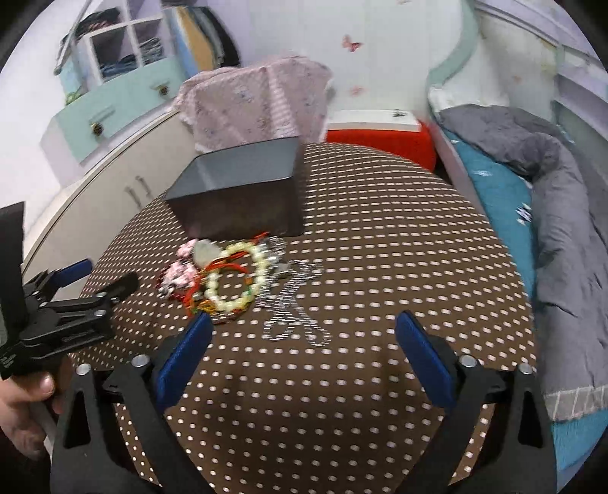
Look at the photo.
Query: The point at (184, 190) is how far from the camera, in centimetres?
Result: ~21.4 cm
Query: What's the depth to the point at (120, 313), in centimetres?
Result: ~20.5 cm
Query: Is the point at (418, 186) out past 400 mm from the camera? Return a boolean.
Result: False
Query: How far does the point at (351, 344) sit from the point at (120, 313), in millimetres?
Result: ~252 mm
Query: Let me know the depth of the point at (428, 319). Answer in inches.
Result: ~6.2 in
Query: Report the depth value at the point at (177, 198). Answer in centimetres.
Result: ~20.8 cm
